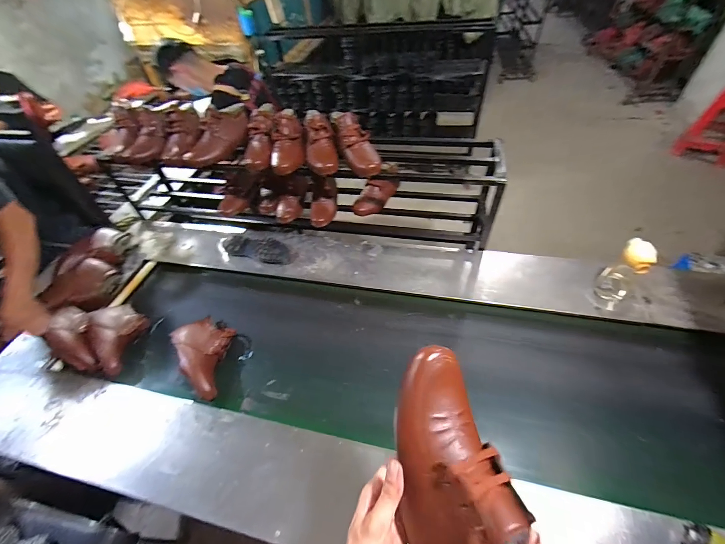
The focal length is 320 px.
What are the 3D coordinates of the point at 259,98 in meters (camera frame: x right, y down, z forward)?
(-0.490, -0.826, 1.499)

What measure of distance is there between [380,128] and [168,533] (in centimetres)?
280.2

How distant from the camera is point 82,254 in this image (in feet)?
4.07

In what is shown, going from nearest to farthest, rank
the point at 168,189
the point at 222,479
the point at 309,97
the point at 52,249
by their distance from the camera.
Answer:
the point at 222,479
the point at 52,249
the point at 168,189
the point at 309,97

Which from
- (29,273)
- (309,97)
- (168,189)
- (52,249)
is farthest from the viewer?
(309,97)

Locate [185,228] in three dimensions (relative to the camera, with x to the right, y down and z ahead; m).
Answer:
(-0.831, -0.206, 1.478)

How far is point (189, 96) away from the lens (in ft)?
5.46

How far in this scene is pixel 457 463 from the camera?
0.35 m

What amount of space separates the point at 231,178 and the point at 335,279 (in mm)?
589

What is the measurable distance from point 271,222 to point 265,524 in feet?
3.24

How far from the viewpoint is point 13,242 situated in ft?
3.45

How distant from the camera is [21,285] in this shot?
42.62 inches

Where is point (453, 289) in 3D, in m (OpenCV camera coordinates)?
(0.317, 0.059, 1.099)

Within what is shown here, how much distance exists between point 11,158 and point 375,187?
127.8cm

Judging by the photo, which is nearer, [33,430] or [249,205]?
[33,430]

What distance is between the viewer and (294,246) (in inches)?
48.78

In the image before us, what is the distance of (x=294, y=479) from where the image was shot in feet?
2.62

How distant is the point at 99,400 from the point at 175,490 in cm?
41.5

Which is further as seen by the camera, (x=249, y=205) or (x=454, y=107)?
(x=454, y=107)

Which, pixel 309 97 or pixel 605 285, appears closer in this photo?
pixel 605 285

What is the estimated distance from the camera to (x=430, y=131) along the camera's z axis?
2678 millimetres

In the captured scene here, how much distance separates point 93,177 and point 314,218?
58.32 inches

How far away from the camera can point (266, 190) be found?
128.4cm
